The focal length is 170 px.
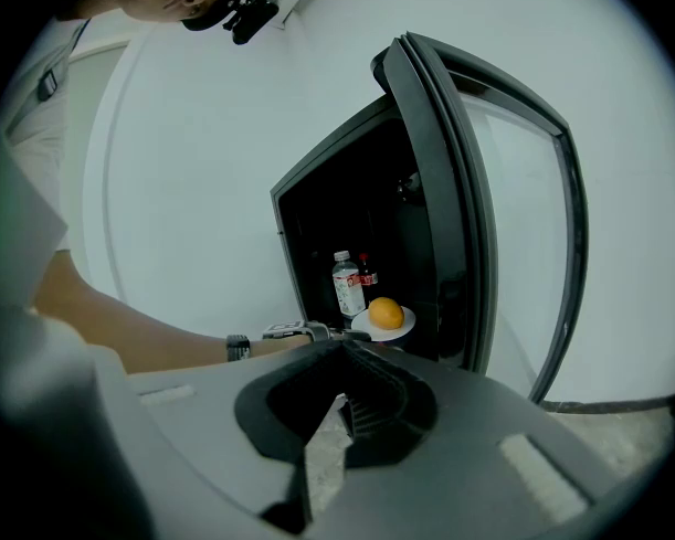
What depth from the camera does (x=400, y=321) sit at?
1.127ft

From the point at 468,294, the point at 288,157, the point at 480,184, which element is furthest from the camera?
the point at 288,157

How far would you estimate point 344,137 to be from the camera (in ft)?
0.598

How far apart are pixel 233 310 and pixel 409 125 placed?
0.685m

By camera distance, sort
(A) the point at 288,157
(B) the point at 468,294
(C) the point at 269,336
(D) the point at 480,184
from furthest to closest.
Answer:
(A) the point at 288,157 → (C) the point at 269,336 → (B) the point at 468,294 → (D) the point at 480,184

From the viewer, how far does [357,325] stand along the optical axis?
0.395 m

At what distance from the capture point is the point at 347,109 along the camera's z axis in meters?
0.552

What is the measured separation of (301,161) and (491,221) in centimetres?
29.0

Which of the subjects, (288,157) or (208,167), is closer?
(208,167)

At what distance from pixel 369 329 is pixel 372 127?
0.368 m

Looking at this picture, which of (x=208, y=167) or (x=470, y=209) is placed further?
(x=208, y=167)

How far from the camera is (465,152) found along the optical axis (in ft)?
0.234

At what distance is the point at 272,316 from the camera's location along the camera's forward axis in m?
0.646

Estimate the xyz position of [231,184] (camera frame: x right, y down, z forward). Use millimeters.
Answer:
(-406, -318, 533)

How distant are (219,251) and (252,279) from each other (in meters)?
0.160

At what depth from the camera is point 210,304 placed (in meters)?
0.506

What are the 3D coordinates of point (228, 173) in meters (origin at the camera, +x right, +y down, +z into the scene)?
(-0.423, -0.362, 0.521)

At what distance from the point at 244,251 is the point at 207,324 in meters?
0.296

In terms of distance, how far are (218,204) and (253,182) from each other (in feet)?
0.545

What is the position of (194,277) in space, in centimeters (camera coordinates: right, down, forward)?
(-48.5, 3.1, 47.4)

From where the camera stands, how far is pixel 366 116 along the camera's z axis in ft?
0.492

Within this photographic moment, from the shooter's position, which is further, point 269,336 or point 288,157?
point 288,157

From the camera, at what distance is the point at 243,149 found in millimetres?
544
